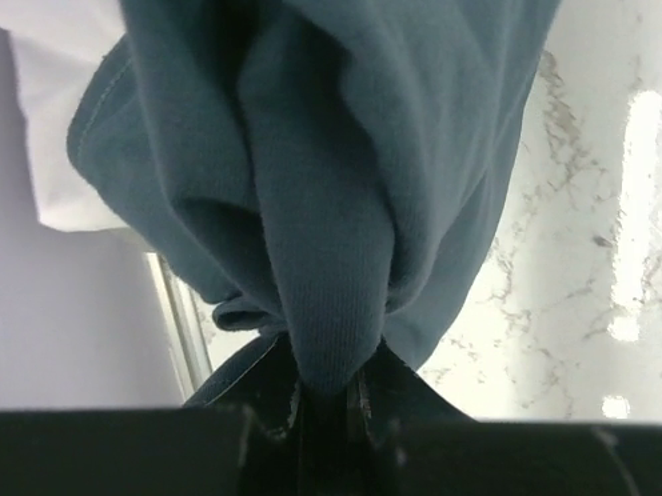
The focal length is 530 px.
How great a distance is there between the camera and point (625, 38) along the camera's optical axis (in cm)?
27.9

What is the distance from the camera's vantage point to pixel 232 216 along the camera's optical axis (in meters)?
0.10

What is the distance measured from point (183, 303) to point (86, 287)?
73mm

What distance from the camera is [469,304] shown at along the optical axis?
1.184 ft

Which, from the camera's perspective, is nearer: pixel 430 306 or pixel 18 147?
pixel 430 306

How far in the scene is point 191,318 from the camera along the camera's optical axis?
0.42 metres

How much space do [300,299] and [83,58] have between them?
260 millimetres

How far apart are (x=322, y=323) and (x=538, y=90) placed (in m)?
0.26

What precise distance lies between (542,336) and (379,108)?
1.036ft

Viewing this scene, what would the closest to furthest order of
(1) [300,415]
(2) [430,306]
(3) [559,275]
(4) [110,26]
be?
(1) [300,415]
(2) [430,306]
(4) [110,26]
(3) [559,275]

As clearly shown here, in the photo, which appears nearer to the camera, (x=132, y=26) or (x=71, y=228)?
(x=132, y=26)

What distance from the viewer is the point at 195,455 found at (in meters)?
0.03

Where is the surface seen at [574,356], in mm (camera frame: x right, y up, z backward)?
(171, -76, -362)

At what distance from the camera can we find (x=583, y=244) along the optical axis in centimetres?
32.9

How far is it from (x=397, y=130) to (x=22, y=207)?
0.987 ft

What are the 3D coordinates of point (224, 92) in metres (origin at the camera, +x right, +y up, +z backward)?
(-0.018, 0.027, -0.091)

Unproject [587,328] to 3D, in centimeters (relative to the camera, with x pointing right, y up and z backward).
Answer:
(17.5, -5.5, -35.2)

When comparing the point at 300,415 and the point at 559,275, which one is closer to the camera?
the point at 300,415

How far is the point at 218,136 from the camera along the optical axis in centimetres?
9.1

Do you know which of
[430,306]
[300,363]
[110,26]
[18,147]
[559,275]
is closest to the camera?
[300,363]

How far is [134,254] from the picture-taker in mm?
413

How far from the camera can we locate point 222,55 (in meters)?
0.09
